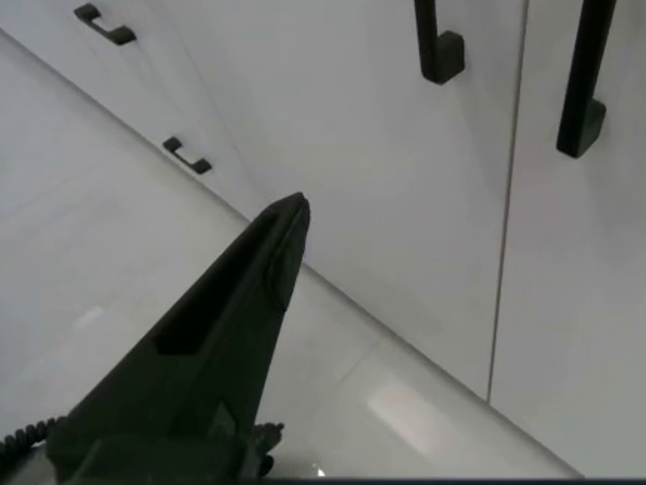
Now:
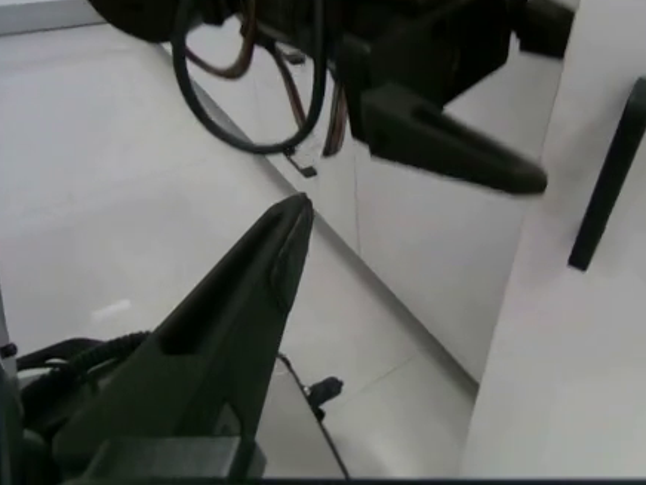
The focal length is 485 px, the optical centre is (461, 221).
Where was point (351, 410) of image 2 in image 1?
[317, 422]
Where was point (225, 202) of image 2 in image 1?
[128, 212]
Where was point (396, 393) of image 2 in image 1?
[362, 393]
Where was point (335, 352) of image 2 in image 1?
[287, 360]
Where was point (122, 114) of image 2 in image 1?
out of view
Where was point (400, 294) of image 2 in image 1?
[339, 288]
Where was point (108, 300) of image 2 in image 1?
[17, 359]
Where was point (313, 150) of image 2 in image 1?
[195, 141]
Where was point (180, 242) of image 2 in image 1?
[85, 271]
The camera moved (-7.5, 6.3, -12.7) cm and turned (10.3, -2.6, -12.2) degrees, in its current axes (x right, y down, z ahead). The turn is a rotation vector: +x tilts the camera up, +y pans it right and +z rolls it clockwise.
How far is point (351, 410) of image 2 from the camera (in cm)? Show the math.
Same point in image 1: (317, 422)
Lens distortion: small
With the camera's turn undone = (317, 422) rotated by (-10.3, 2.6, 12.2) degrees = (277, 492)
Shift in y = 492 - 410 = 82 px
Pixels from centre = 492 - 221 = 271 px
Depth = (focal length * move down - pixels from centre * move ahead) / shift = (485 * 6.3 - 271 * (-12.7)) / 82 = (3055.5 - (-3441.7)) / 82 = 6497.2 / 82 = 79.2 cm
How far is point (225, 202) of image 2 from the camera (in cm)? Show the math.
Same point in image 1: (128, 212)
Lens distortion: small
With the camera's turn undone = (128, 212) rotated by (-10.3, 2.6, 12.2) degrees = (159, 232)
Shift in x = 159 - 225 = -66 px
Pixels from centre = 159 - 461 = -302 px
Depth = (focal length * move right - pixels from centre * move ahead) / shift = (485 * (-7.5) - (-302) * (-12.7)) / (-66) = (-3637.5 - 3835.4) / (-66) = -7472.9 / (-66) = 113.2 cm
